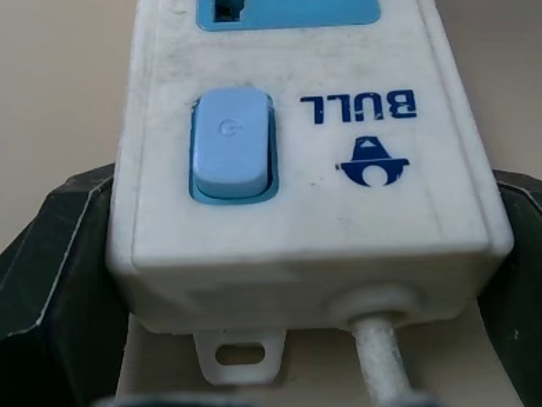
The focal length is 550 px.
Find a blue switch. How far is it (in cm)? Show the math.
Location: (231, 144)
Opposite edges: (189, 145), (276, 145)
Span in the image = 276 − 189 = 87 px
Physical span ≈ 1.2 cm
Distance = focal length × physical span / span in the image = 550 × 1.2 / 87 = 7.6 cm
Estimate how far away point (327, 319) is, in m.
0.081
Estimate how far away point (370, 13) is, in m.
0.093
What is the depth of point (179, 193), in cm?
7.4
